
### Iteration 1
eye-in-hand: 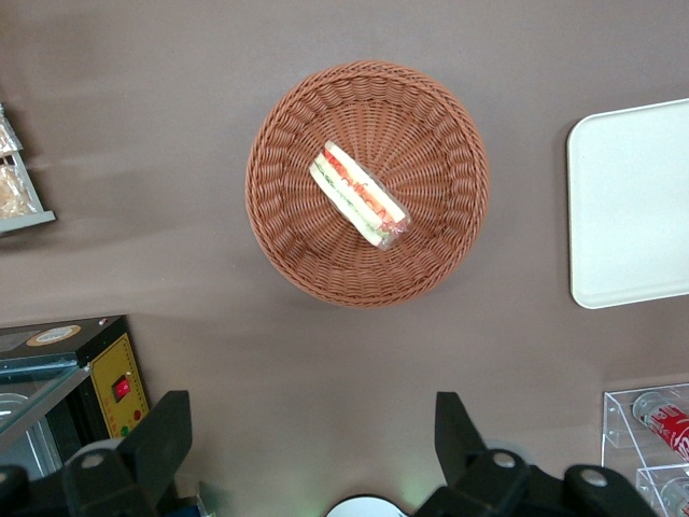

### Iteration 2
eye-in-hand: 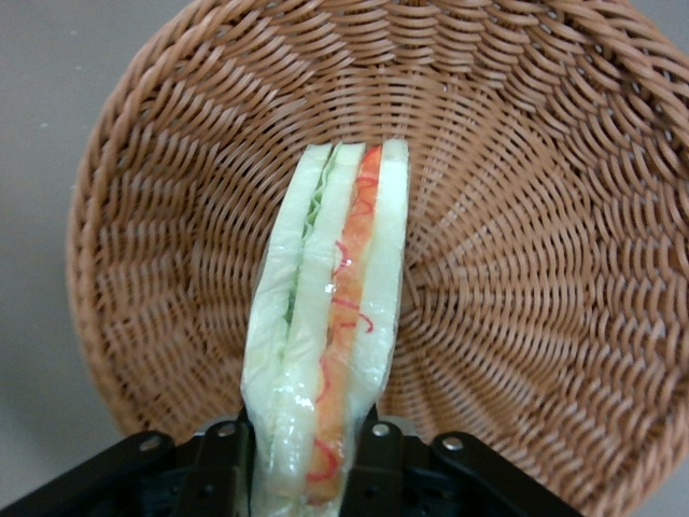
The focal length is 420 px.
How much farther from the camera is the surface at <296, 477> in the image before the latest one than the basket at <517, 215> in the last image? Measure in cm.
47.2 centimeters
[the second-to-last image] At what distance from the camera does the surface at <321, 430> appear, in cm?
roughly 65.4 centimeters
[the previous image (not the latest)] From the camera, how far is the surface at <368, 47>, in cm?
roughly 51.0 centimeters
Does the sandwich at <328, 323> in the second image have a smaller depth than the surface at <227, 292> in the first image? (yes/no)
yes
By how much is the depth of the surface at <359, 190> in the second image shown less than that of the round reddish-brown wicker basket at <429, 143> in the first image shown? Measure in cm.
37.1 centimeters
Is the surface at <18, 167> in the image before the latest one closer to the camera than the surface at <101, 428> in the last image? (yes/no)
no
